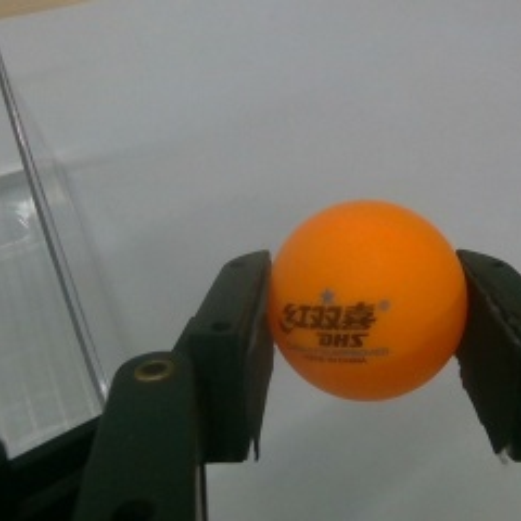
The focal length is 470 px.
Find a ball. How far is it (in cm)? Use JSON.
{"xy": [363, 298], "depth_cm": 6.9}
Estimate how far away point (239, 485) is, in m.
0.184
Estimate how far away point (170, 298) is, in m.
0.213
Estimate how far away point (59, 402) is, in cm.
18.8
